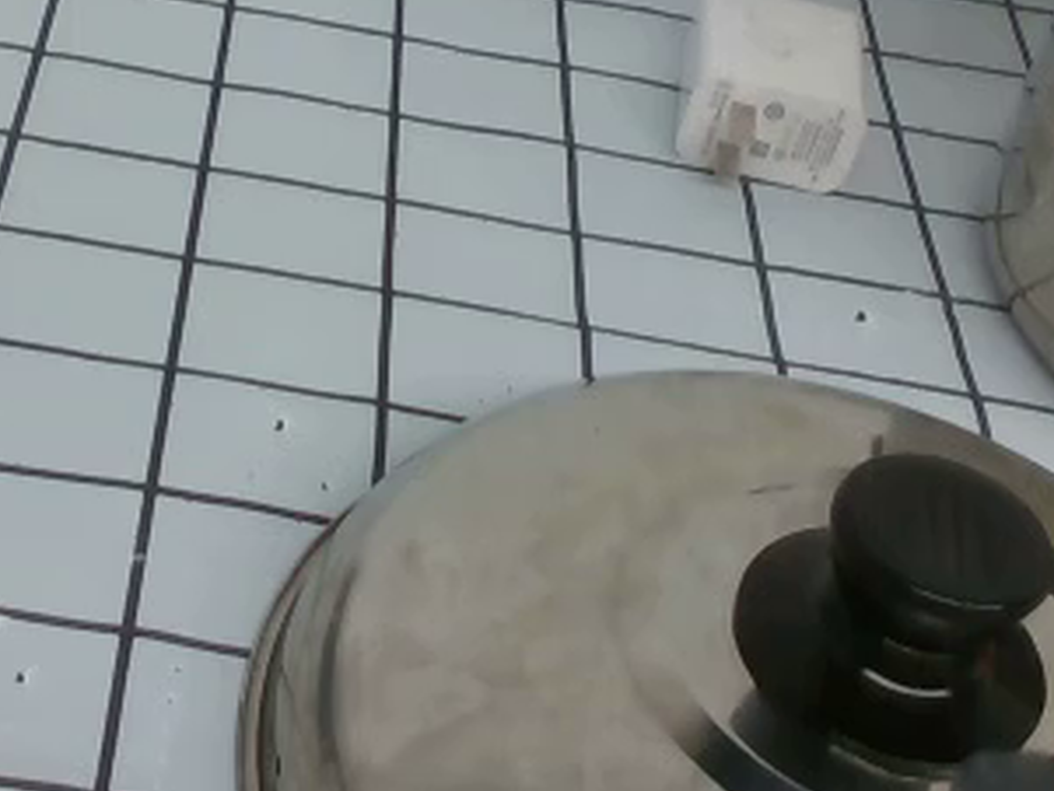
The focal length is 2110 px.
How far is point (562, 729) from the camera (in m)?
0.357
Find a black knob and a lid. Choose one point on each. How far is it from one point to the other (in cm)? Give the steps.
Black knob: pixel (880, 638), depth ~ 34.8 cm
Lid: pixel (625, 691), depth ~ 36.2 cm
Difference across the image ~ 4.1 cm
Depth difference = 36.2 - 34.8 = 1.4 cm
Straight-line distance = sqrt(difference across the image**2 + depth difference**2) = sqrt(4.1**2 + 1.4**2) = 4.3 cm
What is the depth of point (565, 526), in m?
0.398
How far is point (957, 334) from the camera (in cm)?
55.2
